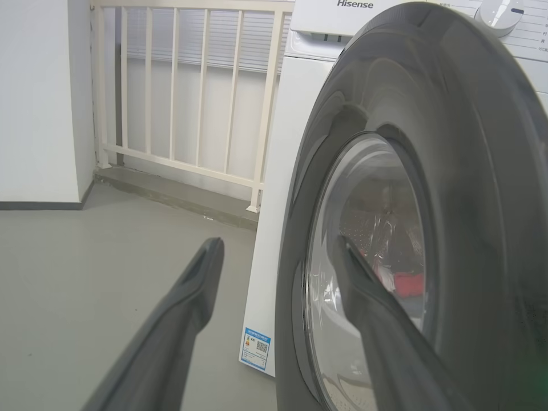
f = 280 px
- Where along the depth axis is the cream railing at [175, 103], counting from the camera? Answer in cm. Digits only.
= 150.4
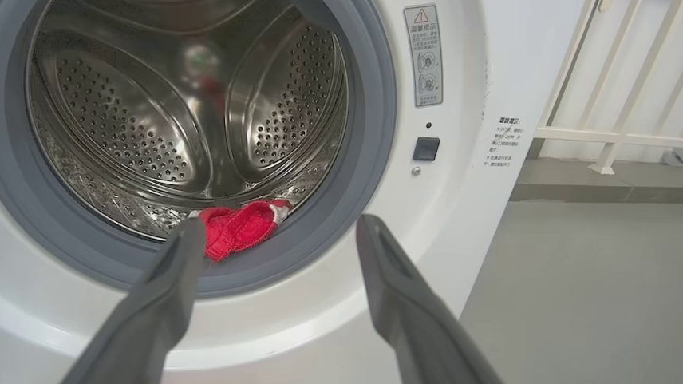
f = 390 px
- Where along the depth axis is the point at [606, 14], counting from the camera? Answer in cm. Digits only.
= 145.3
